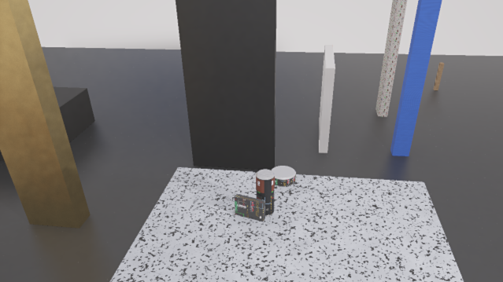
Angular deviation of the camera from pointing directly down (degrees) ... 63
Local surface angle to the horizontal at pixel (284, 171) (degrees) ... 0
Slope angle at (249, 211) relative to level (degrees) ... 90
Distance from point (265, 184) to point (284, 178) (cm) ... 18.9
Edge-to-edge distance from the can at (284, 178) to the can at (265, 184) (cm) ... 11.4
